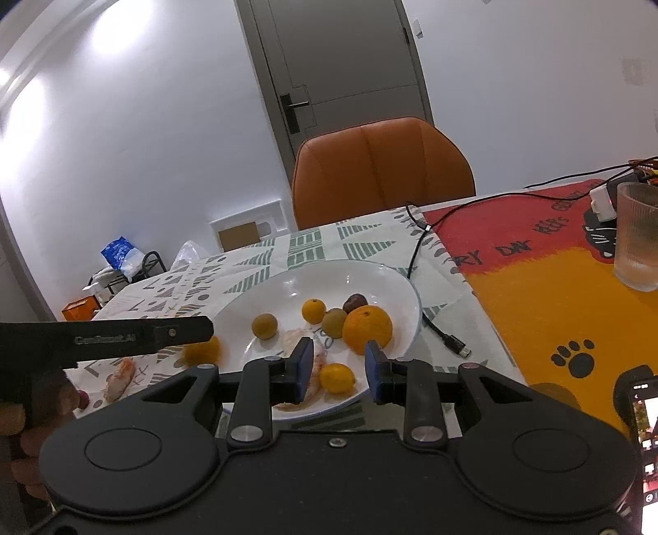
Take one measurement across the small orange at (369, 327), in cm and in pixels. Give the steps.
Real span ≈ 4.1 cm
Edge pixels: (343, 337), (390, 321)
Span in the image = sqrt((390 - 343)^2 + (337 - 321)^2) = 50 px
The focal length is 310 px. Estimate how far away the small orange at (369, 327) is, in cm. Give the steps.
Distance = focal length * real span / span in the image = 310 * 4.1 / 50 = 25.4 cm
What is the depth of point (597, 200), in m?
0.328
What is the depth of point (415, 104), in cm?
149.7
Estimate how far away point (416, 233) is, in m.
0.430
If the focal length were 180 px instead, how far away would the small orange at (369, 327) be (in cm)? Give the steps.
Distance = focal length * real span / span in the image = 180 * 4.1 / 50 = 14.8 cm
